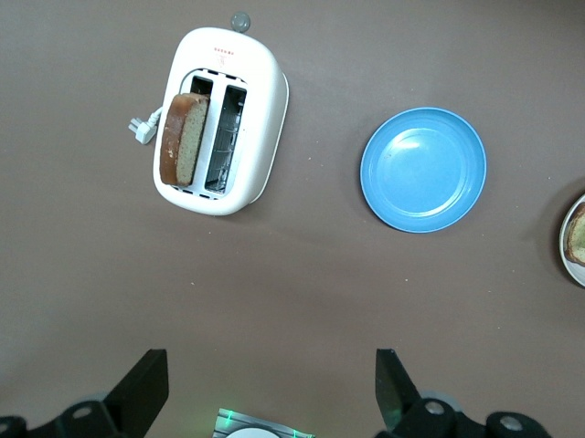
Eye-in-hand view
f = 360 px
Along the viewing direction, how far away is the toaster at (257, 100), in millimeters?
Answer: 417 mm
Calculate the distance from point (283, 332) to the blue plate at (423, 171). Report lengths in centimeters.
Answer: 37.4 cm
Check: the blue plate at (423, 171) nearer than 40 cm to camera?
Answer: no
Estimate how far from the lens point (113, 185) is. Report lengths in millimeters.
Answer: 609 mm
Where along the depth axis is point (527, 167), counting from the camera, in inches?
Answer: 22.5 in
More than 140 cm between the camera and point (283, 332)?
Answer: no
